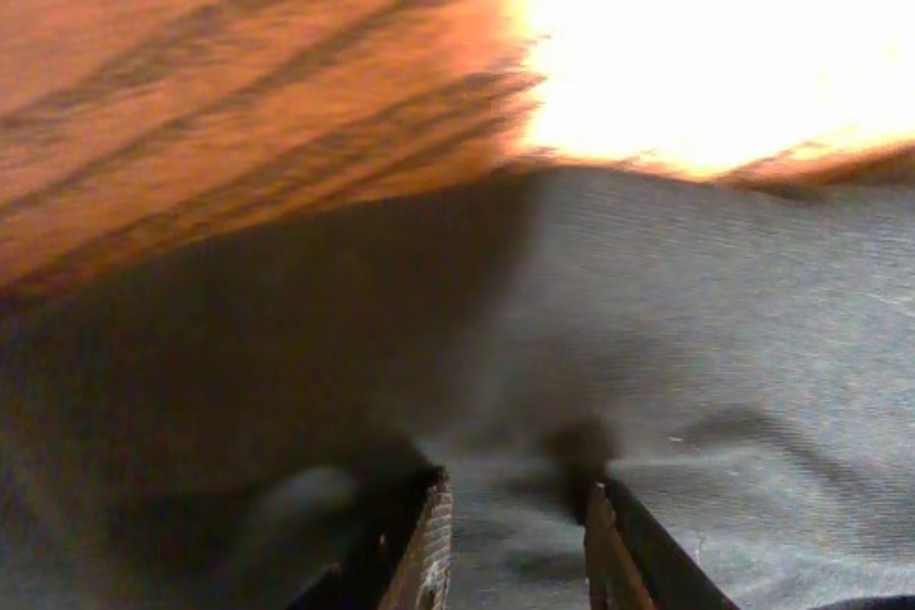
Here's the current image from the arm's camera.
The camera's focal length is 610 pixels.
Operator check: the dark fabric at x=828, y=352 left or right of TCP?
(1) left (2) right
2

What's the image-vertical offset of the dark fabric at x=828, y=352 from the gripper's line in the wrist camera?
(1) down 2.2 centimeters (2) up 2.2 centimeters
2

